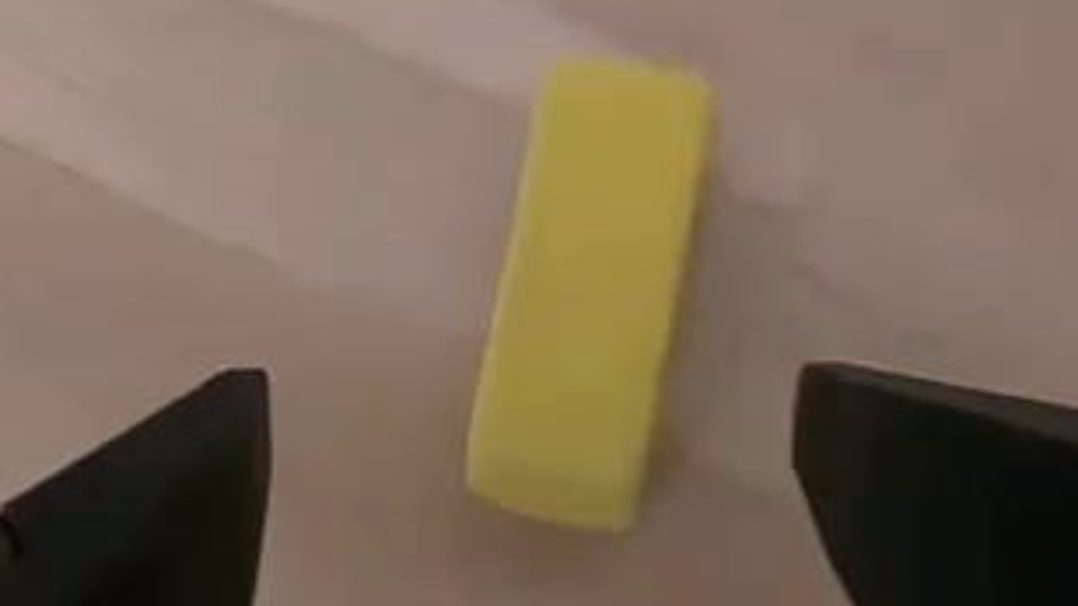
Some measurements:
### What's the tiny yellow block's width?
around 2.2 cm

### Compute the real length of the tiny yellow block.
around 5.8 cm

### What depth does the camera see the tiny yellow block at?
around 14.0 cm

